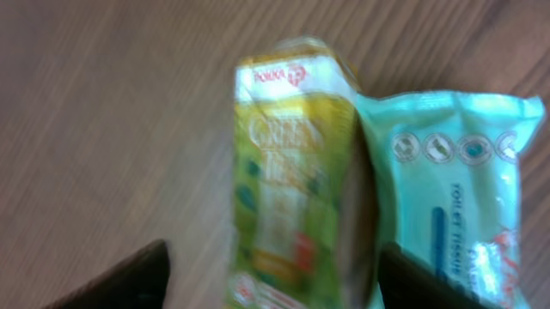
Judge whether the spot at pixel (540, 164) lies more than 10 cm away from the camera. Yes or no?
Yes
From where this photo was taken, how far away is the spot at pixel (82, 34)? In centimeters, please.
19.1
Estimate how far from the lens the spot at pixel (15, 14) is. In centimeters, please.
19.9
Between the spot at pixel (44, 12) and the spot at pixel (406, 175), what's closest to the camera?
spot at pixel (406, 175)
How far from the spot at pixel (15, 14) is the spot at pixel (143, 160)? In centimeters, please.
14.7
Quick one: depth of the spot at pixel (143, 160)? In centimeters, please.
18.1
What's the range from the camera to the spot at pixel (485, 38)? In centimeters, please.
15.3
